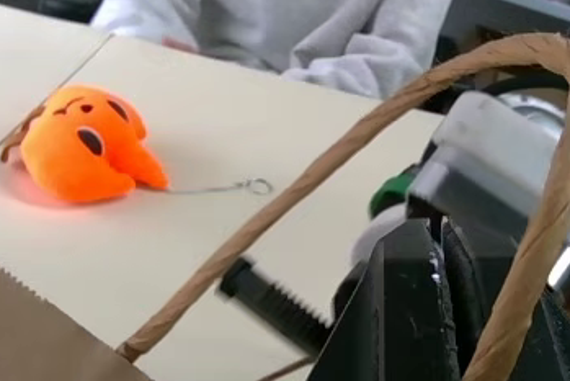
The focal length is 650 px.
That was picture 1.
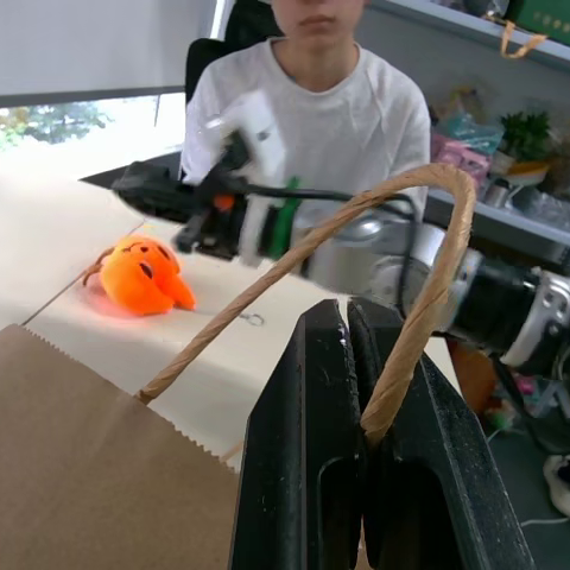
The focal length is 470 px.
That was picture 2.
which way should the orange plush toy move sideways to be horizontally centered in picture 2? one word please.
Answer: Right.
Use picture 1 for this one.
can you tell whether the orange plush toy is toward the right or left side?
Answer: Left.
